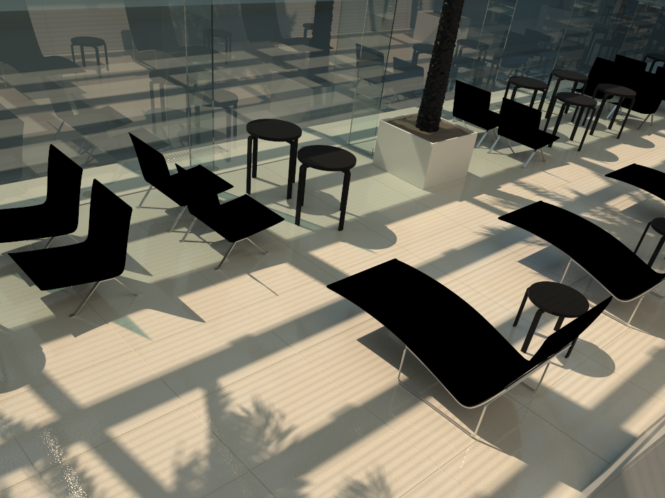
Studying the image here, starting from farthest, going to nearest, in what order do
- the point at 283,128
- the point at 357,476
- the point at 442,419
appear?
the point at 283,128 > the point at 442,419 > the point at 357,476

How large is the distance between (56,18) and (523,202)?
6056 millimetres

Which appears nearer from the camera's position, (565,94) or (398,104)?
(398,104)

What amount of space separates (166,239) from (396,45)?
4.97 metres

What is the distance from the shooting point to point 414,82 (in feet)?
33.9

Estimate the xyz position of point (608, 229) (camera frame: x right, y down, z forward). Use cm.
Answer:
(370, -25, 829)

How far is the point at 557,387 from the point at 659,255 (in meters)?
3.52

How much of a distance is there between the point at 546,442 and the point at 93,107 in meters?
5.67

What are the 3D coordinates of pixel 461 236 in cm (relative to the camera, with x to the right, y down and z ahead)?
(159, -13, 758)

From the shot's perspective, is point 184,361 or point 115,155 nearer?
point 184,361

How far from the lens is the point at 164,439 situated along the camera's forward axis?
4191 mm

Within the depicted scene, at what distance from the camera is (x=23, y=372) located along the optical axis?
4.63 m

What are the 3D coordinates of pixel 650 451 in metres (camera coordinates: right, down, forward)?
(1.61, 1.01, 2.91)

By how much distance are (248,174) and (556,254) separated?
3.90 meters

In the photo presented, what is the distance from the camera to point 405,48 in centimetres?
986

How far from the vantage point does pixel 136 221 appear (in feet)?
22.8

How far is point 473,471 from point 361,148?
630 centimetres

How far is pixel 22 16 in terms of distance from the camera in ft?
19.9

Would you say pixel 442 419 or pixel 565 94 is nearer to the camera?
pixel 442 419

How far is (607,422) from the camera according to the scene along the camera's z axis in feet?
16.1

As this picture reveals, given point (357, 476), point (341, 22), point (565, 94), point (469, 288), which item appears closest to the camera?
point (357, 476)

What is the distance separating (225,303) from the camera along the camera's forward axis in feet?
18.9

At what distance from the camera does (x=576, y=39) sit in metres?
12.7
